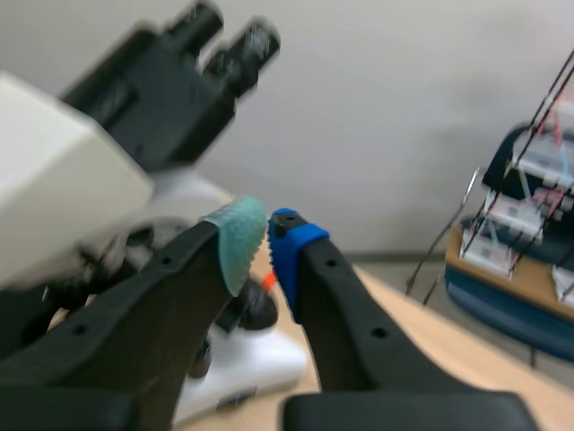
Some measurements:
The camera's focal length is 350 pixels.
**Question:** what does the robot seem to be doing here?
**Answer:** it seems to be working at a table next to a microscope.

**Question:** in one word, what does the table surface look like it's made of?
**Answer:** wood

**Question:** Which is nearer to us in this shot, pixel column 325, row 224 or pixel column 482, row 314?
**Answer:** pixel column 482, row 314

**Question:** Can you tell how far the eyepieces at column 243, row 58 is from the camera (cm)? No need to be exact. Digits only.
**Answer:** 23

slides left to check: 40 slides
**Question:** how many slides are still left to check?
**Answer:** 40 slides

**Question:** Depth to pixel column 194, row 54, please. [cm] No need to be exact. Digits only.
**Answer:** 26

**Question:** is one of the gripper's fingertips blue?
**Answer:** yes, one is blue

